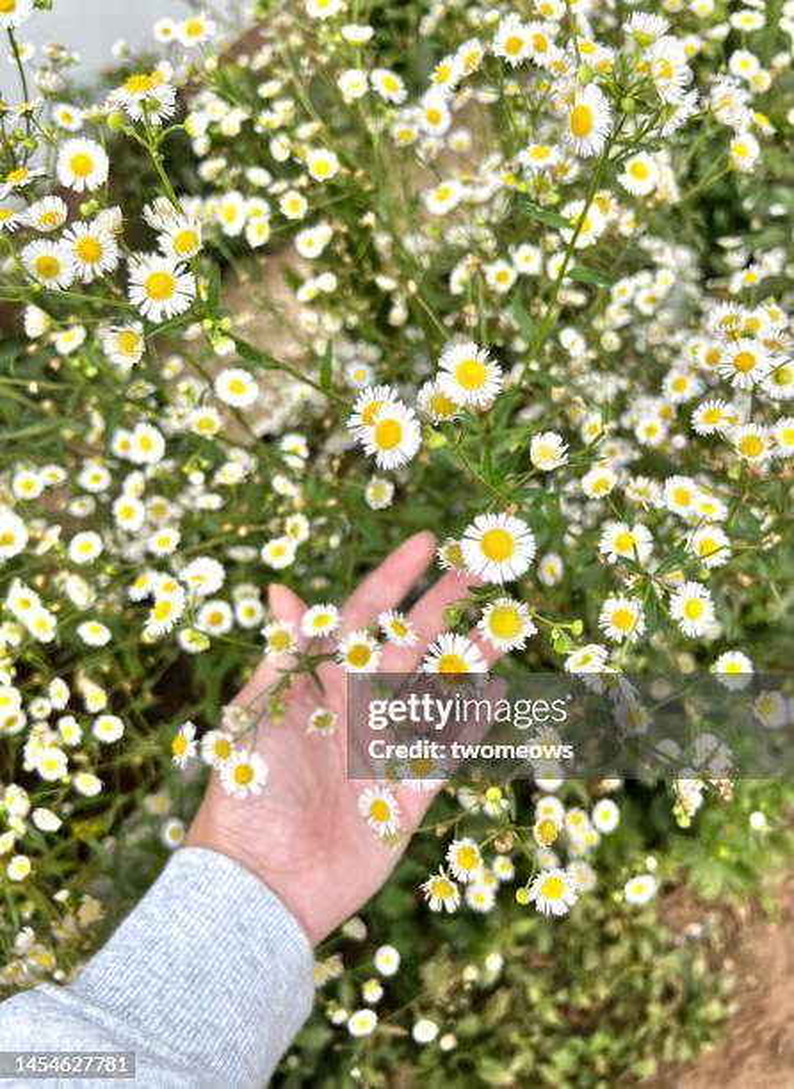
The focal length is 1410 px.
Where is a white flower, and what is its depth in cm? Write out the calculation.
Pixel: (497, 547)
Opposite edges: (461, 548), (534, 547)
Apparent span = sqrt((534 - 461)^2 + (548 - 547)^2) = 73 px
Real span ≈ 2.4 cm
Depth = focal length * real span / apparent span = 1410 * 2.4 / 73 = 46.4 cm
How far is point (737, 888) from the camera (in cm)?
63.3
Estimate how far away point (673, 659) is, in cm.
59.2
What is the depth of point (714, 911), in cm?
65.3
